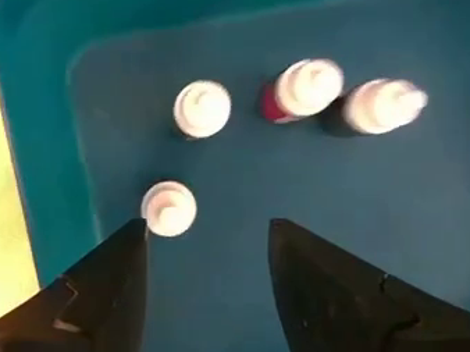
[request] If this image were displayed normally, would the small white-capped bottle at x=308, y=86 show up on the right or left half?
[reply] Right.
[request] In a mirror-image copy of the picture, is the white cap at x=202, y=105 farther left than the small white-capped bottle at x=308, y=86?
[reply] No.
